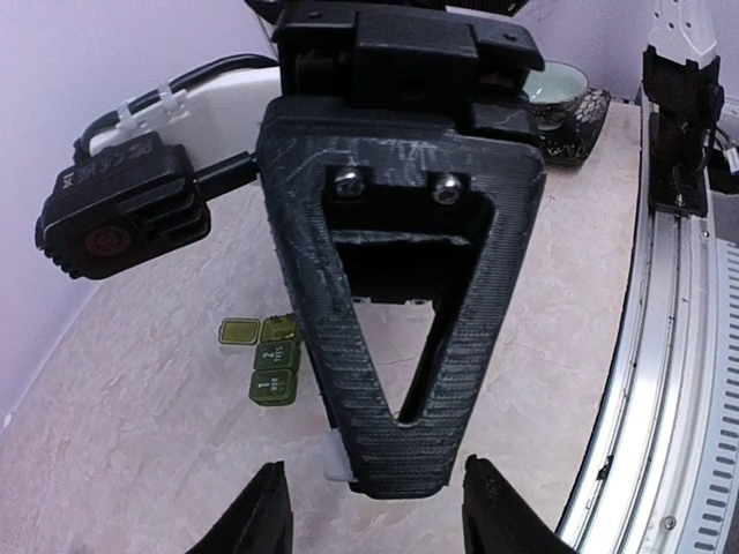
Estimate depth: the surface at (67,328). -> 22.6 inches
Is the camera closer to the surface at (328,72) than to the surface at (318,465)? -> yes
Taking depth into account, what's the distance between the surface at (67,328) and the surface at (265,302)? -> 17.3 inches
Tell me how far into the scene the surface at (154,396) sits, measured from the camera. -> 15.8 inches
